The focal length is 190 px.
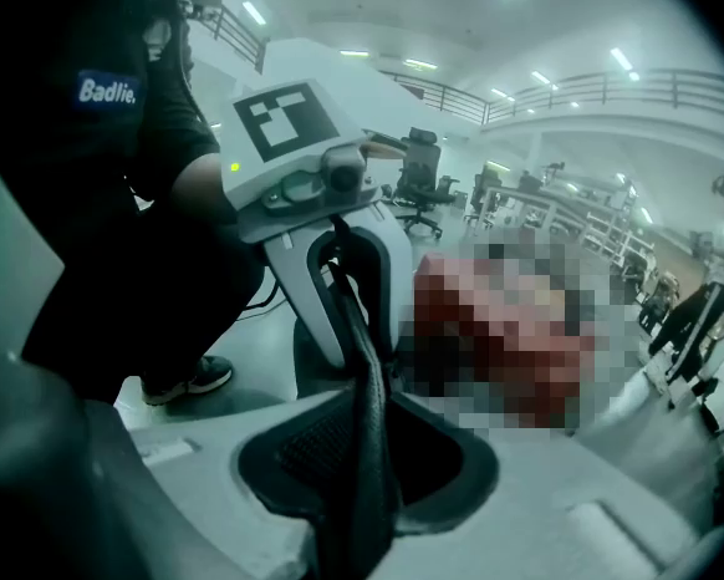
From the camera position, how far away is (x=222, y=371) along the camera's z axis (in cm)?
41.5

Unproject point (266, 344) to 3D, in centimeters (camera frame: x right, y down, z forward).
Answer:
(-29.9, 16.7, 54.1)

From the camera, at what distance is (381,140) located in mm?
1106

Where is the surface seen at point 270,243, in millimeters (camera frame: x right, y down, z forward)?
(-67, -34, 129)

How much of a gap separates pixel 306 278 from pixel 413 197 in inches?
65.87

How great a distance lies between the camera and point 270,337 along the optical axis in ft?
1.853

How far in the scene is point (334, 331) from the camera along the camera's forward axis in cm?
12.7

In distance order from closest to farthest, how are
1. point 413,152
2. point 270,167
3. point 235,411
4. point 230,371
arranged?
1. point 270,167
2. point 235,411
3. point 230,371
4. point 413,152

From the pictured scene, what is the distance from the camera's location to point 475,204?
2.826m

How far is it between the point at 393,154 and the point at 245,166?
144.5 centimetres

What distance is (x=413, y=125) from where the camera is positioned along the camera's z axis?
277.1 centimetres

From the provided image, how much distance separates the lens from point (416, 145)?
1.567 meters

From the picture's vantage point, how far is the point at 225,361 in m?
0.441

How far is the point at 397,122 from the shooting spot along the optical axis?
8.869 ft

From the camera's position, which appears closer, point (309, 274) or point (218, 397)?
point (309, 274)

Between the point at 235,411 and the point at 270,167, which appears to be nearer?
the point at 270,167

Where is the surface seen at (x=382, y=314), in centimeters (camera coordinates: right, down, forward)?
(1.5, 1.7, 13.3)

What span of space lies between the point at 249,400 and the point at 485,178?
3.669 meters

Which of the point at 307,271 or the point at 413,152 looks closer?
the point at 307,271

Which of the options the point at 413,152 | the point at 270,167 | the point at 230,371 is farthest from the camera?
the point at 413,152

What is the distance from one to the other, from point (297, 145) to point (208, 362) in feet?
1.866

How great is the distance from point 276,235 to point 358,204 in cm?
6.6

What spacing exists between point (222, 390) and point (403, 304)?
21.24 inches
